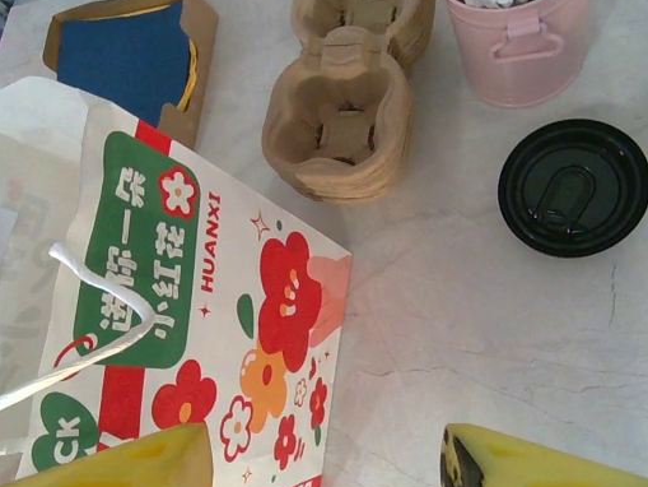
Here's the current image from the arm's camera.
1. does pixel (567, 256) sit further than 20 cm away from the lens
yep
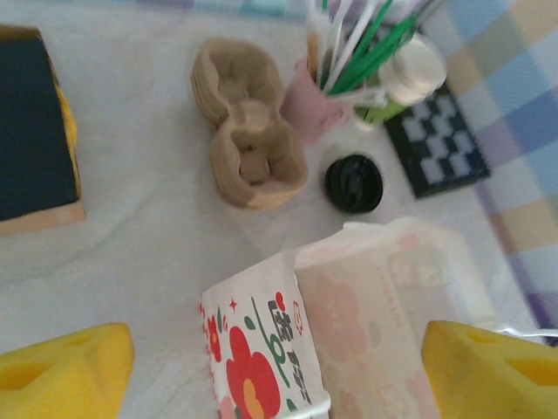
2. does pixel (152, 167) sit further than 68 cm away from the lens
nope
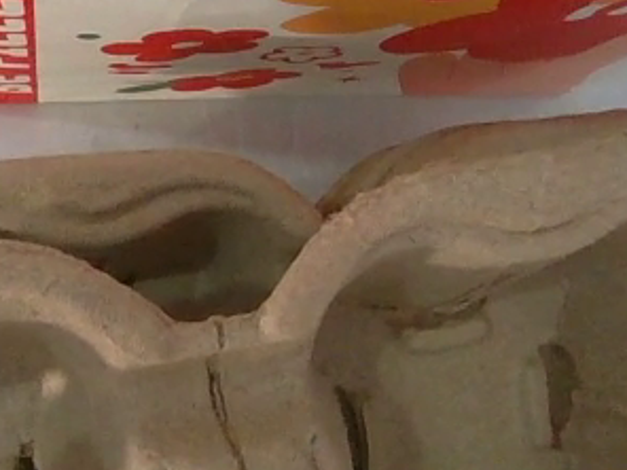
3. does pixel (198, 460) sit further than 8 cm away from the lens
yep
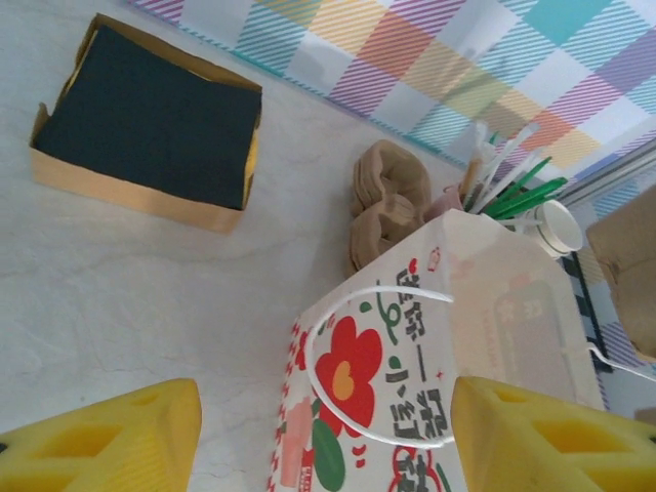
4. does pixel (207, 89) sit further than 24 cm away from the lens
yep
